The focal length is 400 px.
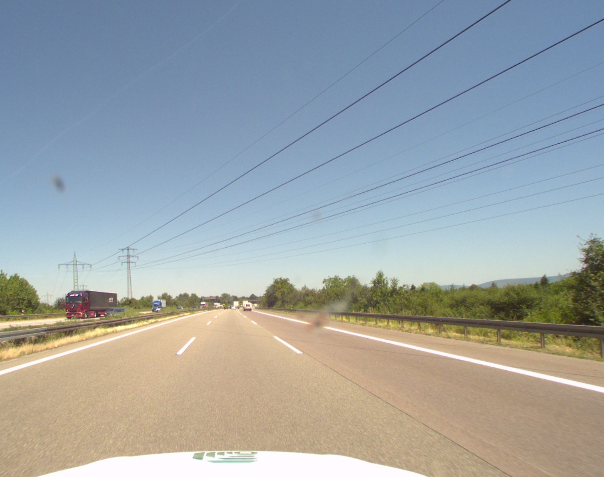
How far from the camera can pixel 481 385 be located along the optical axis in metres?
7.61

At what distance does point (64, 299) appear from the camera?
228ft

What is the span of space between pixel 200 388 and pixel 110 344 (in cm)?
965

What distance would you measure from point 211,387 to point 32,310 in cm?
5992

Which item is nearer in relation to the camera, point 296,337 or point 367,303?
point 296,337

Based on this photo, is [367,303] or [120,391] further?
[367,303]

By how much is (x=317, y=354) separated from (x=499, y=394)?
223 inches

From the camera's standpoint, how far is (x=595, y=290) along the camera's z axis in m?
17.0

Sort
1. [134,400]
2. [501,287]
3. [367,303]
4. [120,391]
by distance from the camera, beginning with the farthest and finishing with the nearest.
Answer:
[367,303], [501,287], [120,391], [134,400]

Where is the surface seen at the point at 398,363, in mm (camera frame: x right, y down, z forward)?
(2285, 3043, 10129)

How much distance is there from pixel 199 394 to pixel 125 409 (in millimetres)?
1335

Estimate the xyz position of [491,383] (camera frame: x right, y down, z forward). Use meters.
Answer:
(3.34, 2.64, 7.79)

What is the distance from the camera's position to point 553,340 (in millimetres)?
16174

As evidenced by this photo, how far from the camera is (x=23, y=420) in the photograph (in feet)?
14.4

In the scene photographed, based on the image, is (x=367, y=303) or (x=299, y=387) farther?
(x=367, y=303)

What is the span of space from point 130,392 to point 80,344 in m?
10.6

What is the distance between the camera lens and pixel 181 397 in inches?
236

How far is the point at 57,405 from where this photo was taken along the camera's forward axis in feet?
17.0

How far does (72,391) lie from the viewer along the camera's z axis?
6174mm

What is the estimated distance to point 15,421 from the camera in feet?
14.3

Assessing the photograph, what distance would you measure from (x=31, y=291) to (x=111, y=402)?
207 feet

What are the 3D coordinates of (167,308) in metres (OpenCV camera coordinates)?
(-18.30, 9.23, 51.22)

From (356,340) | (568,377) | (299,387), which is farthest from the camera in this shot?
(356,340)
